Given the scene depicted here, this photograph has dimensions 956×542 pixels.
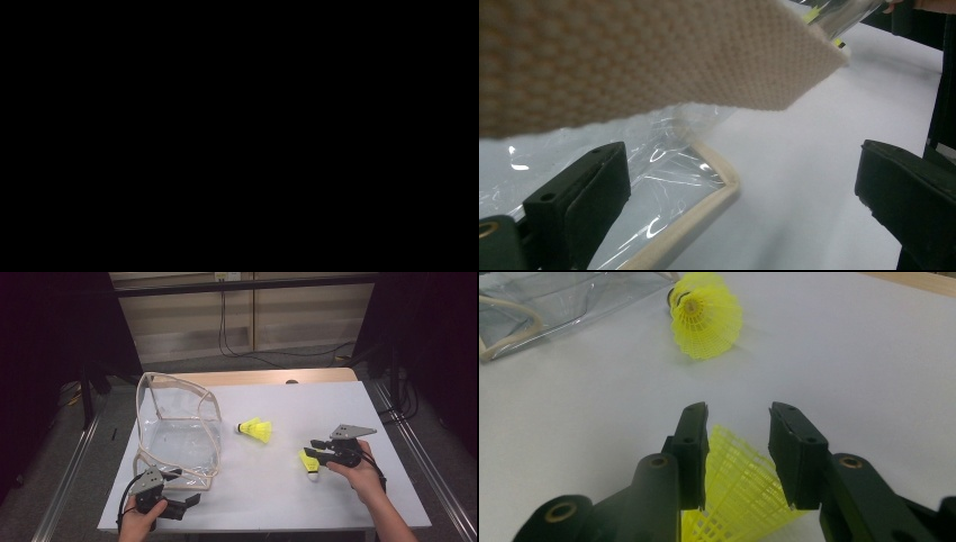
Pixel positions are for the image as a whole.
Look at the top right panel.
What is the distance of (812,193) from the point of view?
178 mm

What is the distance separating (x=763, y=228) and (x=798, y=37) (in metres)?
0.123

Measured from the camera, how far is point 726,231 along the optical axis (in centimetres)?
14.7

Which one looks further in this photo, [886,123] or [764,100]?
[886,123]

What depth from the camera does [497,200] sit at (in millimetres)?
137

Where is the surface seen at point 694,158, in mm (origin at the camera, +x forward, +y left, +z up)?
(177, 17, -17)

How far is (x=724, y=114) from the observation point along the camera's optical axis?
22.7cm

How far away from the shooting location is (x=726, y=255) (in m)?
0.137

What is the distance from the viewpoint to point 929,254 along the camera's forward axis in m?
0.065

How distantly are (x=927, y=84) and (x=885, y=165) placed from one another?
0.379 m

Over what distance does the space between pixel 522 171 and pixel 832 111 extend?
27.3 cm

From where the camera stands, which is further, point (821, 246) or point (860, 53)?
point (860, 53)

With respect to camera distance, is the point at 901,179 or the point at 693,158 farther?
the point at 693,158

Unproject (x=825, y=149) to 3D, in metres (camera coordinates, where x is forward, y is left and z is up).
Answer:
(0.215, -0.096, -0.012)

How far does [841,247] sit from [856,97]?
201mm

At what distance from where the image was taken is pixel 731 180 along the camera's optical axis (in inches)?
6.48

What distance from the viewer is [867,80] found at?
328 mm

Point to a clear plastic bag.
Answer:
[664, 169]
